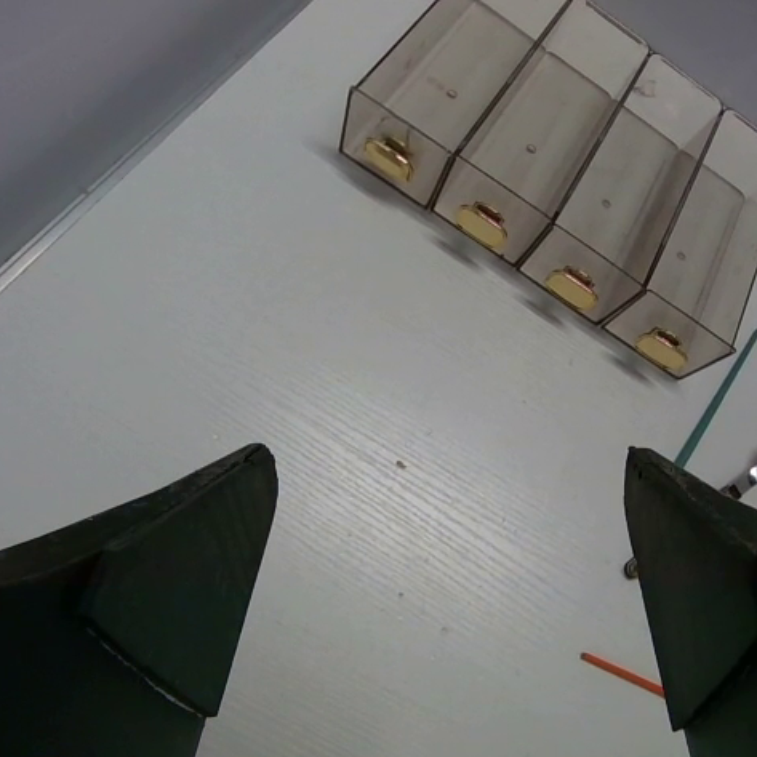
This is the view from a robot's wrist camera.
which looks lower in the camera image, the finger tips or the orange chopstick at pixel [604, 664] the orange chopstick at pixel [604, 664]
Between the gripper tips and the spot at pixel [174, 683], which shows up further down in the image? the spot at pixel [174, 683]
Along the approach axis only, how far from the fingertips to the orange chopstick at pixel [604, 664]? about 3.7 centimeters
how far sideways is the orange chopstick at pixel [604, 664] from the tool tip right by 9.2 centimeters
